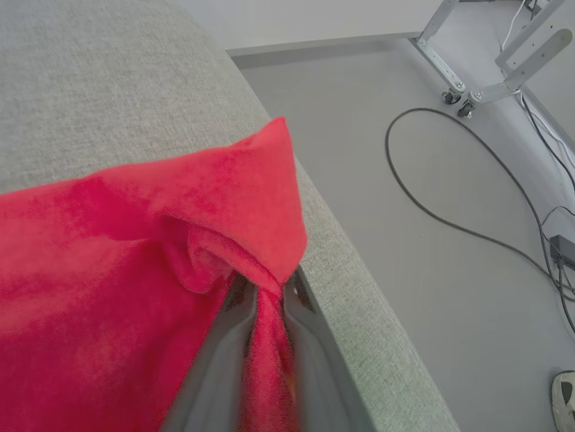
Between the surface at (47, 177) and the surface at (124, 90), what's closest to the camera? the surface at (47, 177)
Give me the direct distance from the surface at (47, 177) to the surface at (124, 90). No need to be exact. roughly 8 centimetres
which one is more distant the surface at (43, 174) or the surface at (138, 119) the surface at (138, 119)
What distance separates the surface at (54, 71) from the surface at (43, 174)? No need to be exact. roughly 9 centimetres
In this image, is the surface at (61, 138) over 33 centimetres away from the camera? Return a boolean. false
